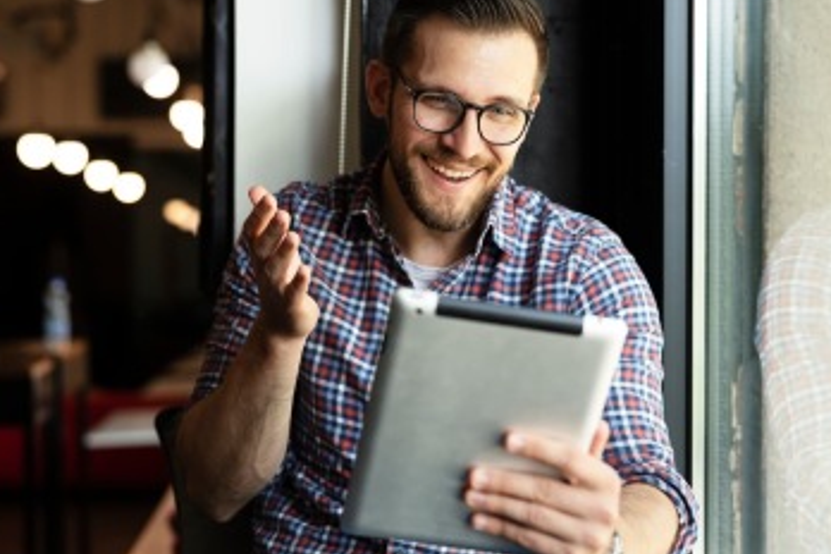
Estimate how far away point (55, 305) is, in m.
6.15
